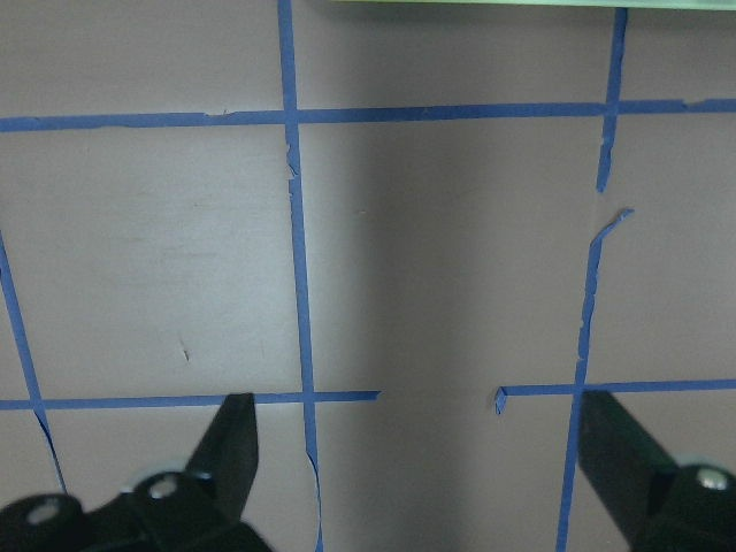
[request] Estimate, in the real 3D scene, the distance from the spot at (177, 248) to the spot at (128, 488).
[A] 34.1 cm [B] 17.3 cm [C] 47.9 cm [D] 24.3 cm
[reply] D
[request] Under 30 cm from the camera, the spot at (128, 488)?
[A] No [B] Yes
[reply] A
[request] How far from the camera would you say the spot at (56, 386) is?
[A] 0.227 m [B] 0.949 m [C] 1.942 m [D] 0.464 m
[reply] D
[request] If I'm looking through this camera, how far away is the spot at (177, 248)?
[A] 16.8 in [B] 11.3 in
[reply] A
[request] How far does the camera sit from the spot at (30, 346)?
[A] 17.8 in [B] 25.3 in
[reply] A
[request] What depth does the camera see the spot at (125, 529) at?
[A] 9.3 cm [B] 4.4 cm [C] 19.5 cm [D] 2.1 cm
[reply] A
